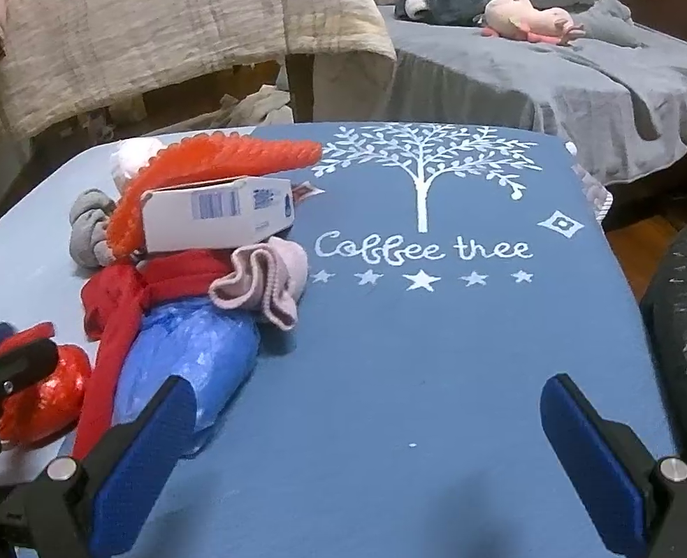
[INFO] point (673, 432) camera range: 5.4 inches
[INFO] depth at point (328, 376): 7.6 inches
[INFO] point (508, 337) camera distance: 7.8 inches
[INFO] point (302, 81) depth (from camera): 28.9 inches
